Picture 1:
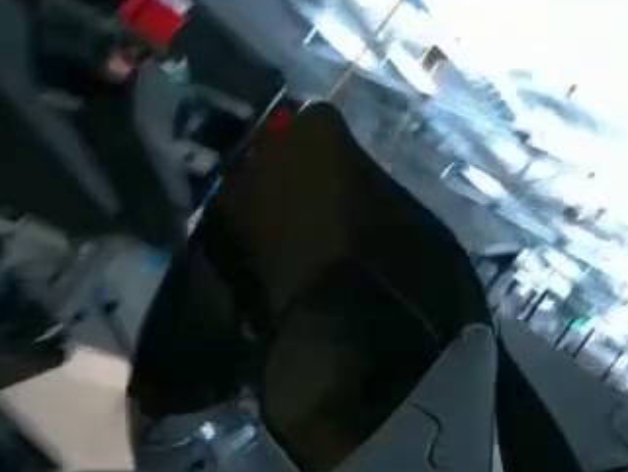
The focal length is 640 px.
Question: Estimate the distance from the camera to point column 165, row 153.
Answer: The camera is separated from point column 165, row 153 by 210 mm.

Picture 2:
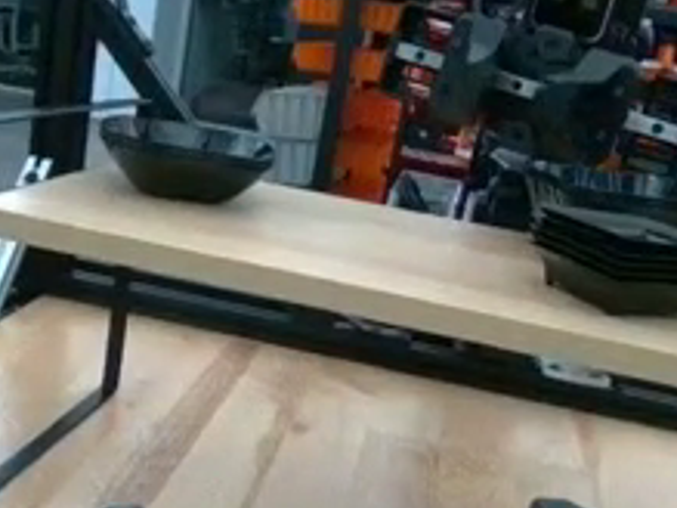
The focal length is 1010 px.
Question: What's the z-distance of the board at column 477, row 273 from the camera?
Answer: The camera's distance to the board at column 477, row 273 comes out to 432 mm.

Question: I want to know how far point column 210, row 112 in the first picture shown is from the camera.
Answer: The image puts point column 210, row 112 in the first picture shown at a depth of 274 mm.

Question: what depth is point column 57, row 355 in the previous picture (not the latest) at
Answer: The estimated depth of point column 57, row 355 in the previous picture (not the latest) from the camera is 323 mm.

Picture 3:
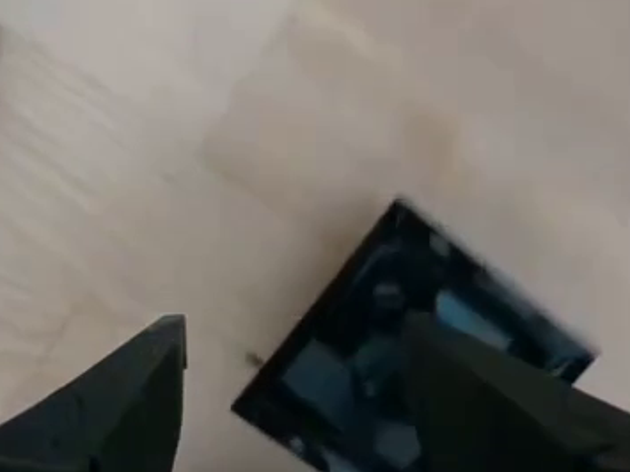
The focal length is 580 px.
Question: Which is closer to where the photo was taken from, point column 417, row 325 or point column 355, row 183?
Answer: Checking point column 417, row 325 against point column 355, row 183, the one with less depth is point column 417, row 325.

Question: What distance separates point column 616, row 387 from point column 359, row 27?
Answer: The distance of point column 616, row 387 from point column 359, row 27 is about 118 mm.

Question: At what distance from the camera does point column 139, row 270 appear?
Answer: Point column 139, row 270 lies at roughly 139 mm from the camera.

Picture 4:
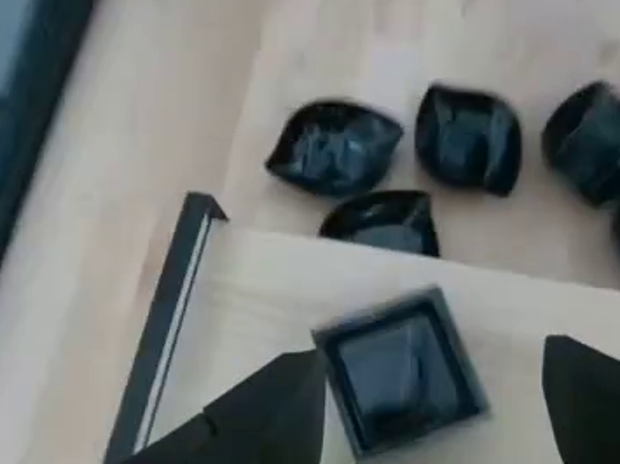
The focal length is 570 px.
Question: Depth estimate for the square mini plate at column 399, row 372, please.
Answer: In camera coordinates, the square mini plate at column 399, row 372 has a depth of 246 mm.

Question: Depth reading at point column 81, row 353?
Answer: The range from the camera to point column 81, row 353 is 444 mm.

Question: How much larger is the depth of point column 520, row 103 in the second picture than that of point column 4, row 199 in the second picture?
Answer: Measured from the camera, point column 520, row 103 in the second picture sits behind point column 4, row 199 in the second picture by 149 mm.

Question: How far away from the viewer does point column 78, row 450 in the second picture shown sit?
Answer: Point column 78, row 450 in the second picture shown is at a depth of 524 mm.

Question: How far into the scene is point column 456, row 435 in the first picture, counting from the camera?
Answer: From where the picture was taken, point column 456, row 435 in the first picture is about 64 mm away.

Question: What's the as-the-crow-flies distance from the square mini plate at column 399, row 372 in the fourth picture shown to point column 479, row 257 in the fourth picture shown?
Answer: In the real scene, the square mini plate at column 399, row 372 in the fourth picture shown and point column 479, row 257 in the fourth picture shown are separated by 209 mm, point to point.

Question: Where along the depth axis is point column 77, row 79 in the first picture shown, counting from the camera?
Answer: Point column 77, row 79 in the first picture shown is at a depth of 237 mm.

